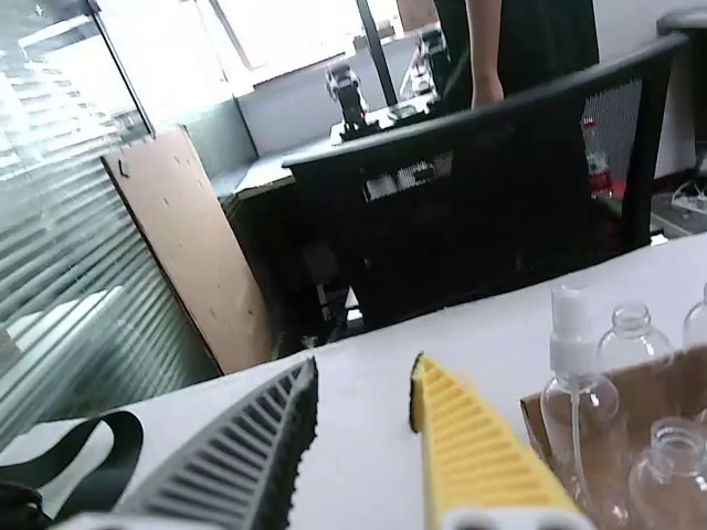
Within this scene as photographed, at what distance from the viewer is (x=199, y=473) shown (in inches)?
3.40

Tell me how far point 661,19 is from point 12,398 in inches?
102.09

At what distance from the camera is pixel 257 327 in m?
1.488

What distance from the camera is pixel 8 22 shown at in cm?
94.4

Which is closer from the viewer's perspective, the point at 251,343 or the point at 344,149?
the point at 344,149

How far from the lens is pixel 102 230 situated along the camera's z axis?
3.313ft

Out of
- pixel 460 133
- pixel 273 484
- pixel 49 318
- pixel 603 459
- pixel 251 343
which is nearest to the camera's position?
pixel 273 484

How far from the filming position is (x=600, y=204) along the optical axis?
69.5 cm

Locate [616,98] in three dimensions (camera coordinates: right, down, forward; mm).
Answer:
(312, -199, 594)

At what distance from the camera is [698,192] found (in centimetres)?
216.5

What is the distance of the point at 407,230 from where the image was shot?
27.59 inches

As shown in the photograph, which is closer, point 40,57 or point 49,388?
point 49,388

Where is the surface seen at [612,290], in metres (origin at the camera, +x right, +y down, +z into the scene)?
(0.258, 0.024, 0.500)

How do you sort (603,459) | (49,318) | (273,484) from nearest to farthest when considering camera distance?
(273,484), (603,459), (49,318)

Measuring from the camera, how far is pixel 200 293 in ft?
3.995

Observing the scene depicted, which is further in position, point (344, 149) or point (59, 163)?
point (59, 163)

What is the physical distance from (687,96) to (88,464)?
256.3 cm

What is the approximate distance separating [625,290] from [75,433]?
23.20 inches

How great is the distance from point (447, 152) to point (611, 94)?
0.198 m

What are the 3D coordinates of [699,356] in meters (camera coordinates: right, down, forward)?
(0.205, 0.053, 0.295)

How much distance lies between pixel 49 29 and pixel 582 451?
126.0 cm

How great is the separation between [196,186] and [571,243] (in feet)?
3.322

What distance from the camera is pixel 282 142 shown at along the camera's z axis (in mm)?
2355
